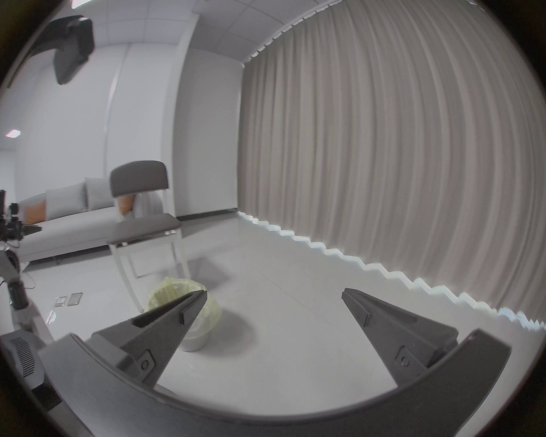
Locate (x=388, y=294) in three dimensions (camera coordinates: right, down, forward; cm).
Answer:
(75.8, 49.3, 74.4)

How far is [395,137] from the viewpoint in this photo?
74.9 cm

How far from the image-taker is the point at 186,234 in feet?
5.371

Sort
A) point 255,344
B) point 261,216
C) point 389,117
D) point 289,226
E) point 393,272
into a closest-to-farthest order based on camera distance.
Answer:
point 255,344, point 389,117, point 393,272, point 289,226, point 261,216

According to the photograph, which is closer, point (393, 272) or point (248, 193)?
point (393, 272)

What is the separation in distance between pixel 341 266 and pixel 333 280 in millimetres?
212

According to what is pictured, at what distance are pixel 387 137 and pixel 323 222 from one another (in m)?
0.916

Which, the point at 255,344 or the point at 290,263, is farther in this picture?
the point at 290,263

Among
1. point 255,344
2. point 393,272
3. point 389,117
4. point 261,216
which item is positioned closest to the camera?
point 255,344

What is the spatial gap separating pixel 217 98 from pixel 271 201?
196.9 cm

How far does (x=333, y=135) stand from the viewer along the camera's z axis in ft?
3.795

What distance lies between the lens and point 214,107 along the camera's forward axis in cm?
195.3

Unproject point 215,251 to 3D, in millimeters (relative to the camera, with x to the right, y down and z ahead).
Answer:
(-531, 295, 1301)

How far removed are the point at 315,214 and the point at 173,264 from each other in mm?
1337

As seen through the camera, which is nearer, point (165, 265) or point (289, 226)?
point (165, 265)

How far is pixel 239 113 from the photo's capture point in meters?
2.228

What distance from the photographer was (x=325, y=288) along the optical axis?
33.93 inches

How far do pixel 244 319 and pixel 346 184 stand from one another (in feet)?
3.988

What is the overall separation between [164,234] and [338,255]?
1.329m

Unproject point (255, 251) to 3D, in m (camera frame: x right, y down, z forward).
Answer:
(-0.156, 0.294, 1.343)

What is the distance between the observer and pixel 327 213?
133.6 cm

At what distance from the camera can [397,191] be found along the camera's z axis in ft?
2.728

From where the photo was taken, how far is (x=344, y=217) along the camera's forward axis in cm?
119.4
